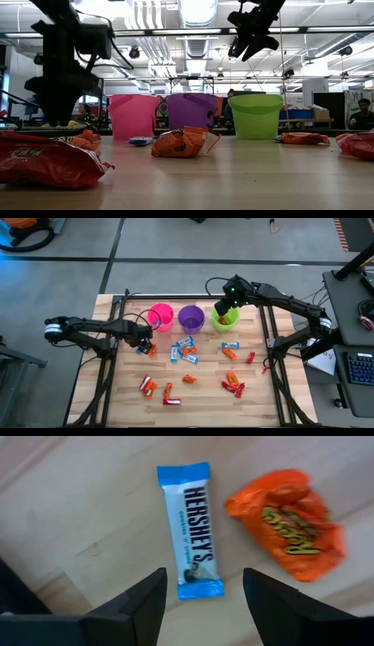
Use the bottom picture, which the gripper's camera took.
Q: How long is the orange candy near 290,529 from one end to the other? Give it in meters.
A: Somewhere around 0.080 m.
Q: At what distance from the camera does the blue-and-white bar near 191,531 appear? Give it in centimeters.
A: Its depth is about 12.8 cm.
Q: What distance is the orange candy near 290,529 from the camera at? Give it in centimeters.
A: Approximately 12.0 cm.
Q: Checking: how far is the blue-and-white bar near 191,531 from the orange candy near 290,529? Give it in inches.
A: Looks like 2.5 in.
